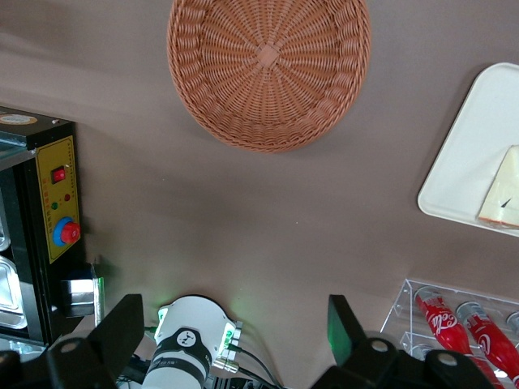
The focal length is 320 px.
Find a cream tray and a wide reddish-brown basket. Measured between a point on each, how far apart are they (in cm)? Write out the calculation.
Cream tray: at (466, 167), depth ~ 54.5 cm
Wide reddish-brown basket: at (268, 70), depth ~ 50.4 cm
Difference in the image plane ~ 37.9 cm
Depth difference = 54.5 - 50.4 = 4.1 cm
Straight-line distance = sqrt(difference in the image plane**2 + depth difference**2) = sqrt(37.9**2 + 4.1**2) = 38.1 cm
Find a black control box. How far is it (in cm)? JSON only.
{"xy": [49, 219], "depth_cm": 56.1}
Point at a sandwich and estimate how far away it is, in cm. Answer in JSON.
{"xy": [503, 199], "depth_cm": 56.2}
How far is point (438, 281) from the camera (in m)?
0.653
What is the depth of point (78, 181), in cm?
64.0
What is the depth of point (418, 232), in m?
0.611
